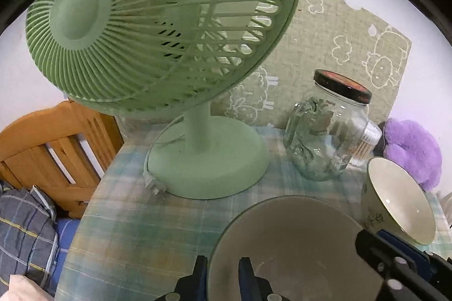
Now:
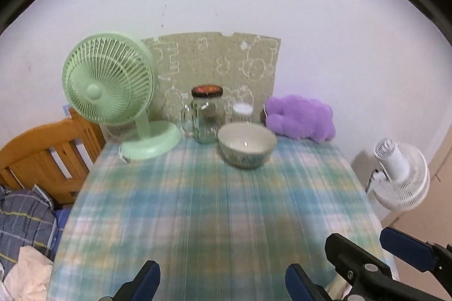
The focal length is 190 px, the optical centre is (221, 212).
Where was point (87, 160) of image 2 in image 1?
[96, 164]
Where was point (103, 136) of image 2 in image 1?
[120, 134]
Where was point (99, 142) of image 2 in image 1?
[113, 142]
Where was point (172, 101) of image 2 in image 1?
[248, 86]
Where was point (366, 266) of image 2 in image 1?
on the gripper
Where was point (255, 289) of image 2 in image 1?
out of view
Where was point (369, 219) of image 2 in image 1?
out of view
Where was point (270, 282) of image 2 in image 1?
out of view
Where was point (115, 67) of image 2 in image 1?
out of view
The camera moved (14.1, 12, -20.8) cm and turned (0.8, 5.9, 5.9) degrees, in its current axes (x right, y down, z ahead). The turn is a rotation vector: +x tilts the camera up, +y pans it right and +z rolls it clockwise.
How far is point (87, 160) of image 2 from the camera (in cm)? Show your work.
Match in image 1: (96, 164)
Lens distortion: too large to triangulate
Estimated depth ≈ 59.8 cm
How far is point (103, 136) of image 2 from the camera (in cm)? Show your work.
Match in image 1: (120, 134)
Lens distortion: too large to triangulate
Estimated depth ≈ 53.5 cm
